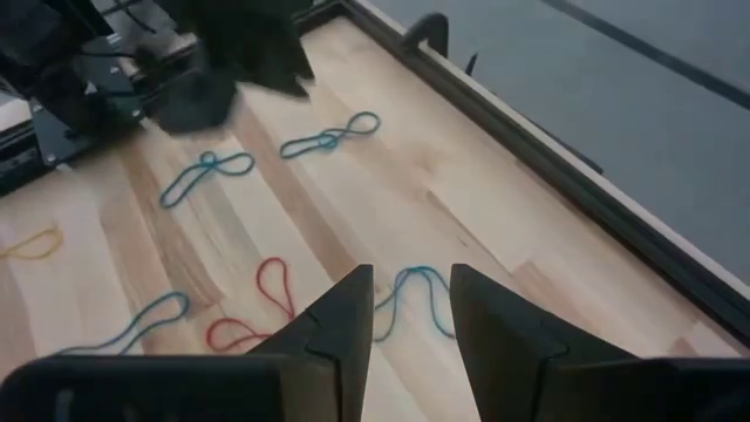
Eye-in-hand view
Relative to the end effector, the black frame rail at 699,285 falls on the right.
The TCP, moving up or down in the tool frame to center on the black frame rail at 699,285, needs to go 10.6 centimeters down.
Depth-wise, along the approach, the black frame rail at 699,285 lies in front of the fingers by 17.0 centimeters.
